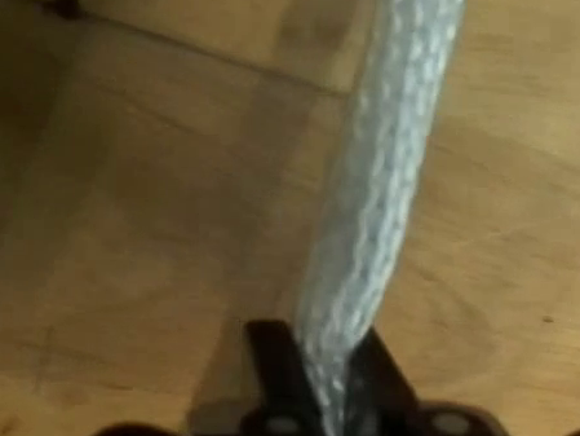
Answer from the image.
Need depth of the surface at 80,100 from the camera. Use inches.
6.8 inches
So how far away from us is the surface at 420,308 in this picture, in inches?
9.4 inches
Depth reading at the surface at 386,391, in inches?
5.8 inches
